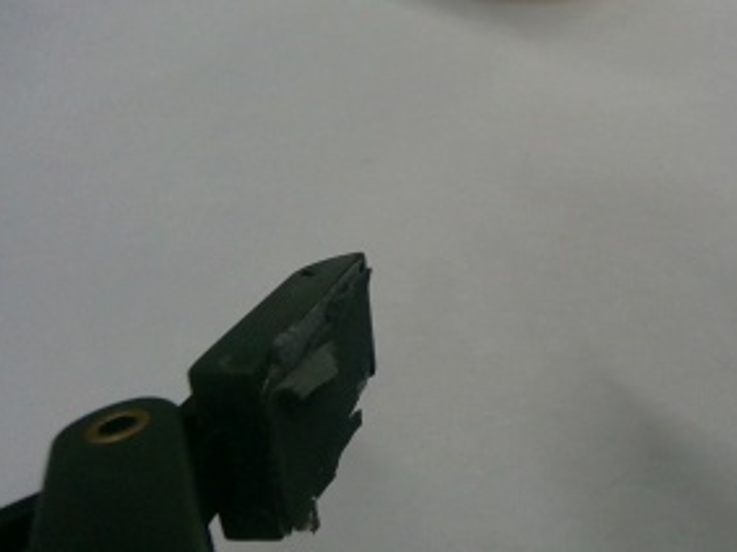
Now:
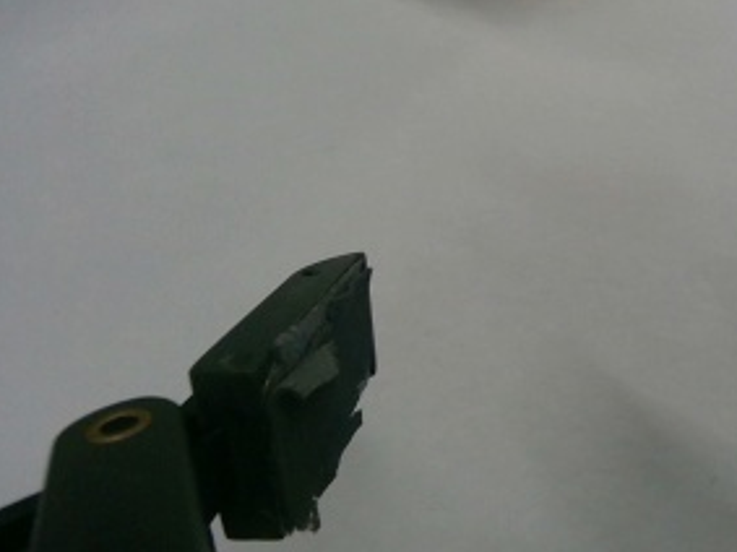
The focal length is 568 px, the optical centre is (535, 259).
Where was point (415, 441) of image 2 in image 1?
[450, 449]
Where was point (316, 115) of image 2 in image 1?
[353, 129]
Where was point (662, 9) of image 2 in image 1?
[693, 21]
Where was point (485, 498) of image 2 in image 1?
[520, 507]
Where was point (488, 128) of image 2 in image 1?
[520, 141]
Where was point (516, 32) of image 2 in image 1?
[548, 46]
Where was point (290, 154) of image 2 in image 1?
[328, 167]
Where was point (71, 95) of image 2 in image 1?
[122, 110]
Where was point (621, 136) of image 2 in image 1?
[652, 148]
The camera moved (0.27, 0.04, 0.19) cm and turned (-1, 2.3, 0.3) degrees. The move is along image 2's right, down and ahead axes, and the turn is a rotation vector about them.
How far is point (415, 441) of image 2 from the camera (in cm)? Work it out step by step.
In image 1: (450, 449)
Lens distortion: small
Corrected for the turn = (450, 449) rotated by (1, -2.3, -0.3) degrees = (428, 440)
Shift in x = 428 - 415 = 13 px
Pixels from centre = 428 - 535 = -107 px
Depth = (focal length * move right - pixels from centre * move ahead) / shift = (568 * 0.27 - (-107) * 0.19) / 13 = (153.36 - (-20.33)) / 13 = 173.69 / 13 = 13.4 cm
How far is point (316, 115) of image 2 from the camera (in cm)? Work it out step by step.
In image 1: (353, 129)
Lens distortion: small
Corrected for the turn = (353, 129) rotated by (1, -2.3, -0.3) degrees = (326, 118)
Shift in x = 326 - 316 = 10 px
Pixels from centre = 326 - 535 = -209 px
Depth = (focal length * move right - pixels from centre * move ahead) / shift = (568 * 0.27 - (-209) * 0.19) / 10 = (153.36 - (-39.71)) / 10 = 193.07 / 10 = 19.3 cm
